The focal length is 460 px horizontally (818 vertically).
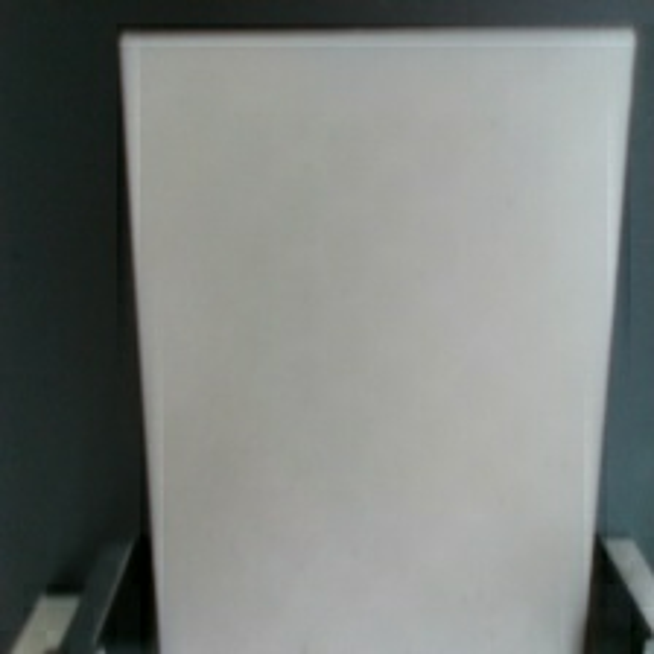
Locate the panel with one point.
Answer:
(366, 293)

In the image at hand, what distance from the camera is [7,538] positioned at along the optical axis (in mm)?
147
